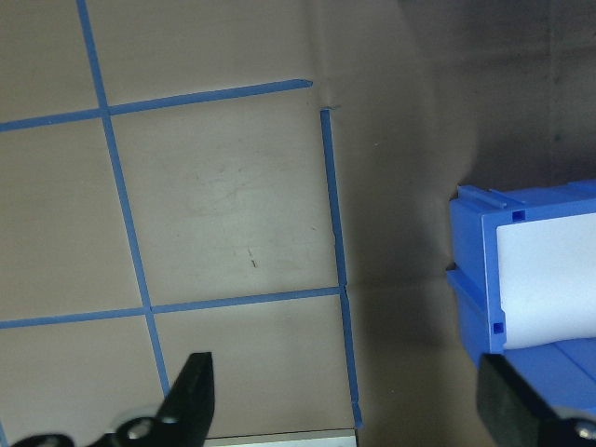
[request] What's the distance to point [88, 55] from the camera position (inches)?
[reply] 18 inches
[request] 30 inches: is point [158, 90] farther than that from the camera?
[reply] No
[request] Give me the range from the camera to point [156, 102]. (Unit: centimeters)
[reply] 47 centimeters
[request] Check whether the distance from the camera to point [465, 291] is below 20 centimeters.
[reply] No
